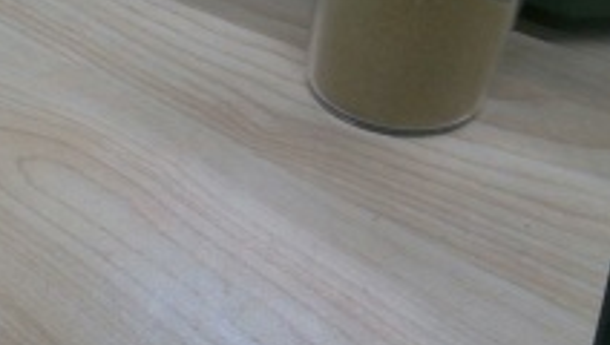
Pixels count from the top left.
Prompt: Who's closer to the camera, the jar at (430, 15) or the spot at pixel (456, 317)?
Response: The spot at pixel (456, 317).

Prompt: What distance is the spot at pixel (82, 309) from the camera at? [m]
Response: ~0.118 m.

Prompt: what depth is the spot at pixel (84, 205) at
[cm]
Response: ~13.9 cm.

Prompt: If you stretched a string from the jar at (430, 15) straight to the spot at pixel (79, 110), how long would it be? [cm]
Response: ~9.2 cm.

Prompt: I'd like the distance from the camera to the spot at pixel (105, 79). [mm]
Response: ~176 mm.

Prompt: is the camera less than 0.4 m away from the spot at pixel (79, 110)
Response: Yes.

